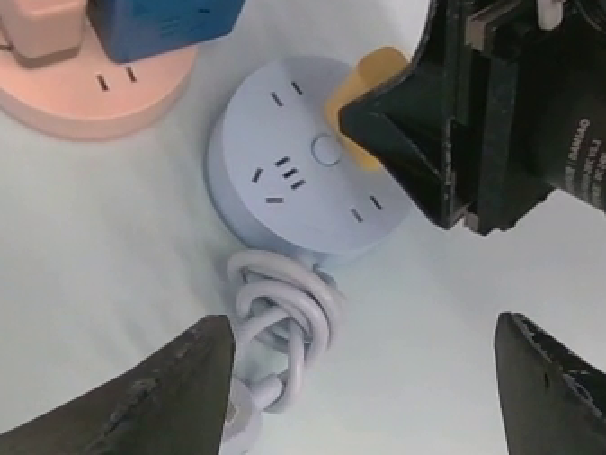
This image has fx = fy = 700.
<question>Check if pixel <320, 374> is closer to camera than pixel <173, 410>. (Y/N)</question>
<answer>N</answer>
<question>Check if pixel <256, 119> is closer to camera than pixel <351, 22>. (Y/N)</question>
<answer>Y</answer>
<question>Check if pixel <401, 173> is closer to camera than pixel <569, 315>. (Y/N)</question>
<answer>Y</answer>
<question>Give me the range from the camera to pixel <272, 277>. A rough figure will do. Don't use digits.</question>
<answer>Thirty-two centimetres</answer>
<question>Distance, pixel <256, 119> to pixel <569, 315>? A rough figure will do. Don't use digits.</question>
<answer>Twenty-one centimetres</answer>
<question>what is distance between pixel <351, 22> and pixel <173, 410>
A rough figure will do. Don't use digits.</question>
<answer>Thirty-one centimetres</answer>
